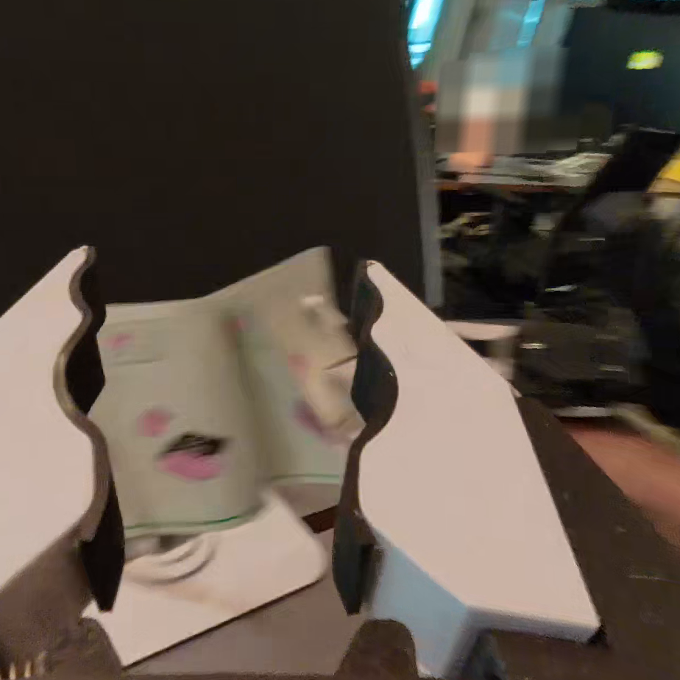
The z-distance from the camera to the point at <277, 381> is 34 cm.
From the viewpoint of this photo, the point at <135, 146> is 26 cm away.
The straight-line distance between the point at <422, 203> and the point at <277, 381> is 21 cm.
The 3D distance between the point at <611, 288> and the point at <135, 146> comes to 24 cm.
The camera sees the point at <611, 288> at a depth of 31 cm.
The extra depth of the point at <422, 203> over the point at <285, 255> is 12 cm.
The z-distance from the camera to the point at <106, 581> is 7 cm.
The distance from the camera to the point at <261, 390> is 33 cm.
